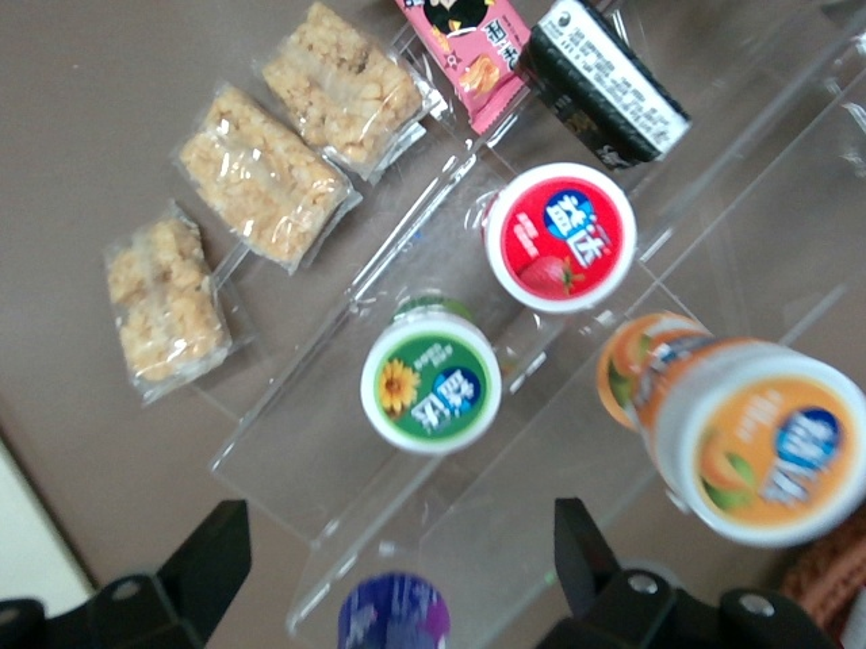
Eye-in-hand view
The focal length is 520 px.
What's the horizontal offset of the orange gum at (738, 433) from the tool tip in this view? Tell me briefly. -> 0.091 metres to the right or so.
Compute the up-down displacement of the orange gum at (738, 433) from the gripper's pointing axis in the gripper's frame. Tell me briefly. -> A correction of 0.026 metres up.
